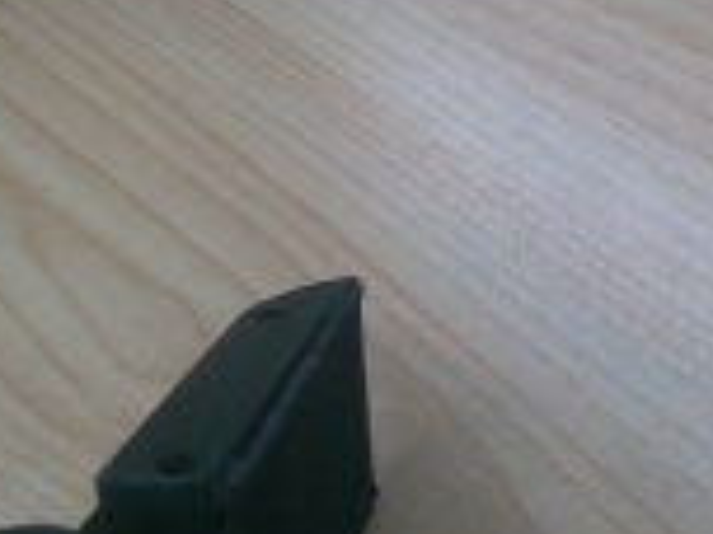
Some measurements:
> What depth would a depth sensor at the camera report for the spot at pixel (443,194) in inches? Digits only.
5.0
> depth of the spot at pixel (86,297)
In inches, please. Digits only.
5.0
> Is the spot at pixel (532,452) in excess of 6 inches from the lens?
No.
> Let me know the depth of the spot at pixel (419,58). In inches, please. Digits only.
5.4
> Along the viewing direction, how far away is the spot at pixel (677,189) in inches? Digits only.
4.7
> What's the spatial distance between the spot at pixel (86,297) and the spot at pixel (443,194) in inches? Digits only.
1.7
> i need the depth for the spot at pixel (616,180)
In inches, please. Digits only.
4.8
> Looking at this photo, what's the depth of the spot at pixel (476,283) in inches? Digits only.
4.7
